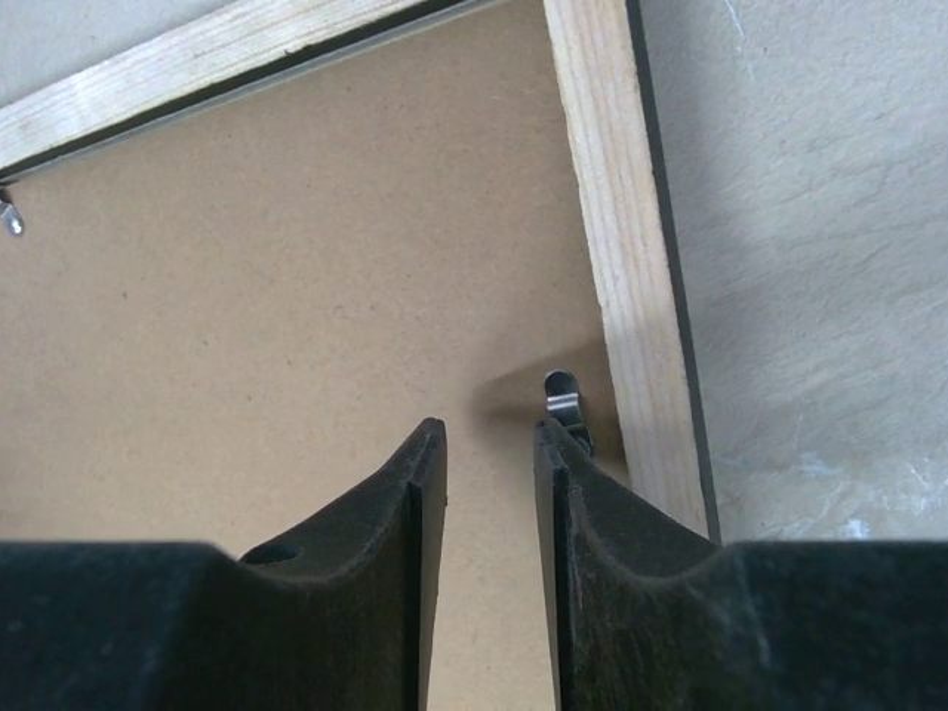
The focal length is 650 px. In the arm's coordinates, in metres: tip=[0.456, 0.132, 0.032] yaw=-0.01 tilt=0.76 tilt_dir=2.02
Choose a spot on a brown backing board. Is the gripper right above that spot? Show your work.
Brown backing board: pixel (289, 280)
Where the gripper would land: (509, 416)
Gap right in the picture ≈ -0.061 m
Gap up in the picture ≈ 0.031 m
Picture right, in the arm's axes = (cos(yaw), sin(yaw)) = (cos(-0.01), sin(-0.01)) = (1.000, -0.010)
Picture up, in the arm's axes = (-sin(yaw), cos(yaw)) = (0.010, 1.000)
Move = gap right · picture right + gap up · picture up = -0.061 · (1.000, -0.010) + 0.031 · (0.010, 1.000) = (-0.061, 0.032) m
Target = tip + move = (0.456, 0.132) + (-0.061, 0.032) = (0.395, 0.164) m
Length of the move = √((-0.061)² + 0.032²) = 0.069 m
Lined up (within 0.02 m)? 0.069 ≥ 0.02, so no
